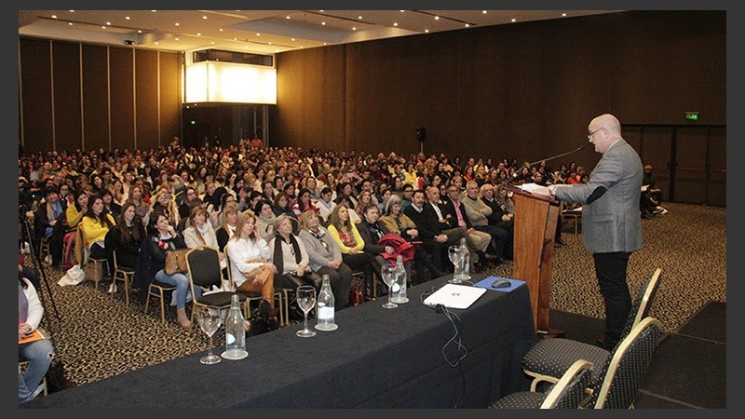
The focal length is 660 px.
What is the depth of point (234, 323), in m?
2.768
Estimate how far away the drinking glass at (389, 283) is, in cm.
366.8
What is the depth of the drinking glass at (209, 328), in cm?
292.8
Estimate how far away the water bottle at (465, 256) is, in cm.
435.2
